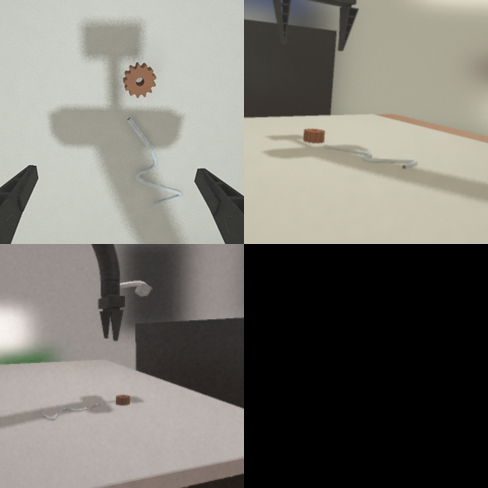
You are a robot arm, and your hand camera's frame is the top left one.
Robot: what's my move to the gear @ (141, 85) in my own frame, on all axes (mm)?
36 right, 23 up, 160 forward
